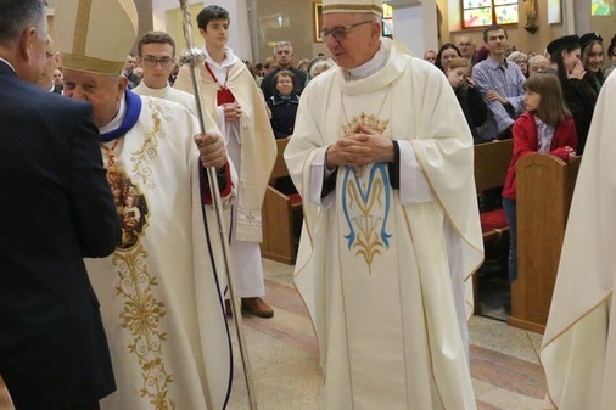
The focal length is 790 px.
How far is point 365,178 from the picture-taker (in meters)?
2.95

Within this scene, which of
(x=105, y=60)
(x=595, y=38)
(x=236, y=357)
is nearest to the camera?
(x=105, y=60)

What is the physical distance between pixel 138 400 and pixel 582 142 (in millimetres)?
3394

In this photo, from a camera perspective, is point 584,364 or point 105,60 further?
point 584,364

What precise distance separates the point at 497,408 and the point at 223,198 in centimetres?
166

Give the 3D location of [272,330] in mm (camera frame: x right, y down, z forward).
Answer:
(-215, 751, 4760)

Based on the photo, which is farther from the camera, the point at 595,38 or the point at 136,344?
the point at 595,38

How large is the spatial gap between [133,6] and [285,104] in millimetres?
4296

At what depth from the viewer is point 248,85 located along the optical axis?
4.99m

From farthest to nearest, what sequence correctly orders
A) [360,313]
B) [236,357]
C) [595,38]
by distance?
[595,38] > [236,357] > [360,313]

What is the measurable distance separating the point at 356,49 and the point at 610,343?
68.2 inches

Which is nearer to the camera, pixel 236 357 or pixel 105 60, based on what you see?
pixel 105 60

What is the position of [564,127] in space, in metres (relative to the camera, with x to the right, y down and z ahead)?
(1.50, -0.45, 4.58)

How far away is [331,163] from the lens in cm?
293

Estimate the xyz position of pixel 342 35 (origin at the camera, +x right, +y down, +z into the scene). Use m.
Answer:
(0.13, -0.64, 2.97)

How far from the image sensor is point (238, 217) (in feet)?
16.0

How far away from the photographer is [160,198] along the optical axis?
2.62 meters

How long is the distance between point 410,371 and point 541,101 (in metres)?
2.27

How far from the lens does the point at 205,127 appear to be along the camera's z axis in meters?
2.60

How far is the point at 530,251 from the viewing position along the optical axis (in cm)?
453

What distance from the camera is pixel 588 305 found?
2.77 metres

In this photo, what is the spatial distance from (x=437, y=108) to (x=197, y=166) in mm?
923

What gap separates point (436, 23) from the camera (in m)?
15.9
